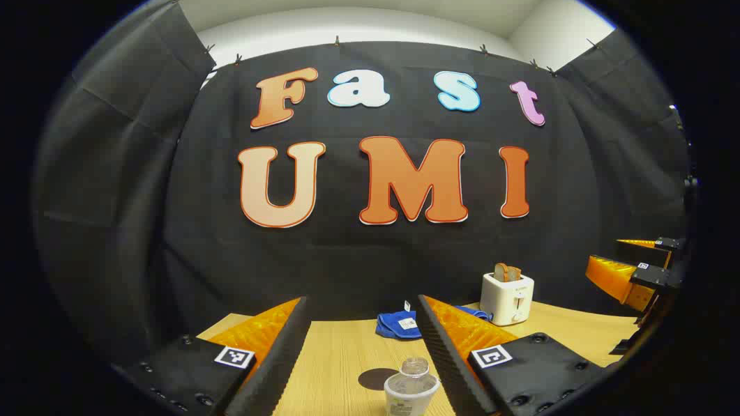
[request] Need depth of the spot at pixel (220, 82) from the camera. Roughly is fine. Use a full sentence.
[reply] The camera depth at the spot at pixel (220, 82) is 73 cm.
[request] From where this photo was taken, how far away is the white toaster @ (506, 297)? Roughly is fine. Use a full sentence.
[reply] The white toaster @ (506, 297) has a depth from the camera of 51 cm.
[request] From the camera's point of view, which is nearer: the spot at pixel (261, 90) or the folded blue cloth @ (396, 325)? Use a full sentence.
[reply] Of the spot at pixel (261, 90) and the folded blue cloth @ (396, 325), the one in front from the camera's view is the folded blue cloth @ (396, 325).
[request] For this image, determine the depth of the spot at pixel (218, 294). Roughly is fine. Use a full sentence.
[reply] Relative to the camera, the spot at pixel (218, 294) sits at a depth of 62 cm.
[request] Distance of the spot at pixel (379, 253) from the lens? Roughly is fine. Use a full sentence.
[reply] The spot at pixel (379, 253) lies at roughly 67 cm from the camera.
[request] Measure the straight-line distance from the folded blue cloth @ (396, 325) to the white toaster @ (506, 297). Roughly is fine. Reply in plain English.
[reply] Straight-line distance, the folded blue cloth @ (396, 325) to the white toaster @ (506, 297): 35 cm.
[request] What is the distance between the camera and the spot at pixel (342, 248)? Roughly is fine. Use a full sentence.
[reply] The distance between the camera and the spot at pixel (342, 248) comes out to 66 cm.
